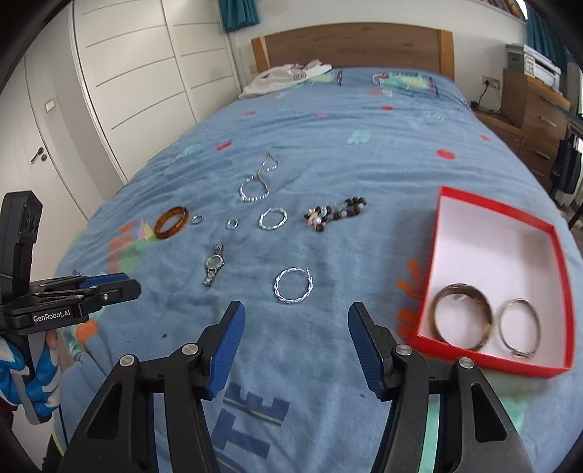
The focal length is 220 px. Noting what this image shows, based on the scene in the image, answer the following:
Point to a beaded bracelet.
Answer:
(333, 213)

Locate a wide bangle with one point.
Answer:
(463, 316)

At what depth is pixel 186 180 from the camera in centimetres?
44.5

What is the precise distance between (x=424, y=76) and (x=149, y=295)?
1553 mm

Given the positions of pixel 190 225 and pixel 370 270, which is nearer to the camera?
pixel 370 270

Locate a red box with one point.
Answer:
(554, 269)

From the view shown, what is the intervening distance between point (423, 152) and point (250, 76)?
195.0 cm

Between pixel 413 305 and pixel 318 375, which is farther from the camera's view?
pixel 413 305

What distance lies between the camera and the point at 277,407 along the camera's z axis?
0.508 ft

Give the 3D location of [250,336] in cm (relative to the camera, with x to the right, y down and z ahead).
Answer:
(-4.4, 8.5, 20.1)

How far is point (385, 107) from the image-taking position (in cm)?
63.1

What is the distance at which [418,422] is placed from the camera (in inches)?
1.53

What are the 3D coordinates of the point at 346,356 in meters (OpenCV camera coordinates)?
(0.042, 0.093, 0.172)

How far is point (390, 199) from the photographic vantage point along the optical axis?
0.956 feet

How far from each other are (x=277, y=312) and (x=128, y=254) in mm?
321

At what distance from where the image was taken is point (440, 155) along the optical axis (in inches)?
14.39

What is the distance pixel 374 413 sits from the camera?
13.7cm

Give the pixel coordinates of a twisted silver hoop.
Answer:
[293, 286]

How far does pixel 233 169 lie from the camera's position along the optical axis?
426 millimetres

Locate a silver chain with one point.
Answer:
(257, 181)

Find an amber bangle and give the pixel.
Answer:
(171,223)

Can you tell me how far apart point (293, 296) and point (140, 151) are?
4.409ft
